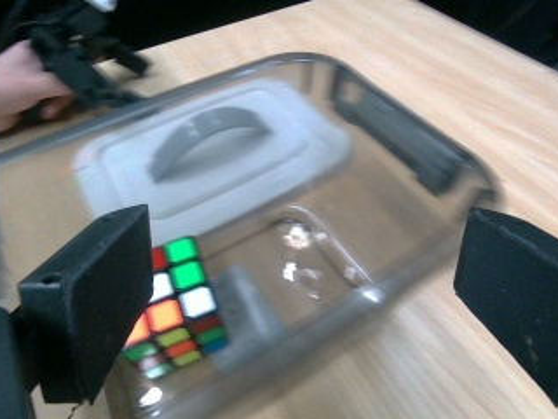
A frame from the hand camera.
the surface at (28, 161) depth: 20.7 centimetres
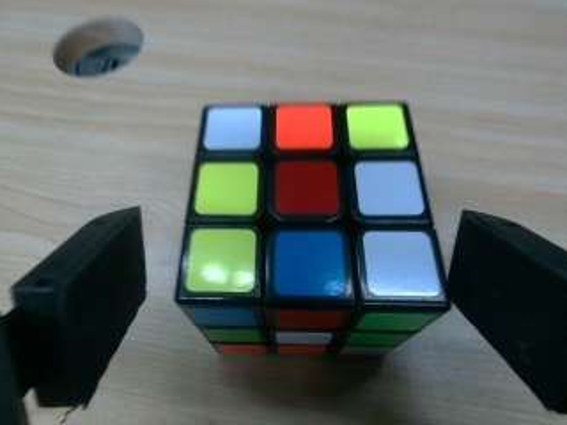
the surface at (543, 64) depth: 19.0 centimetres
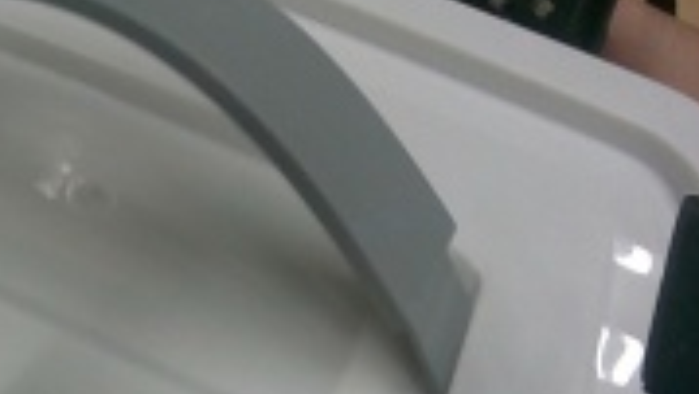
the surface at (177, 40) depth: 10.9 centimetres
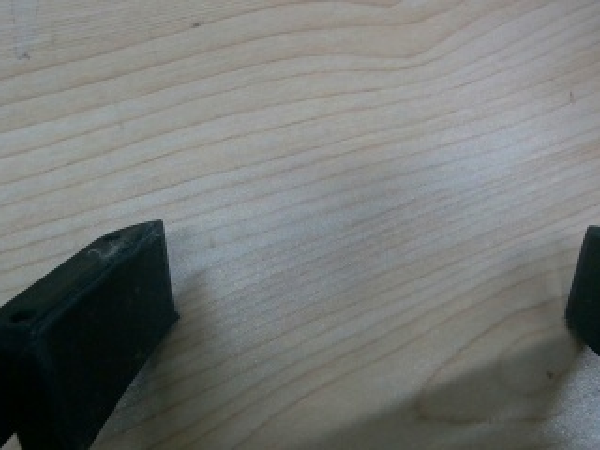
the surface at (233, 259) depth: 10.3 centimetres
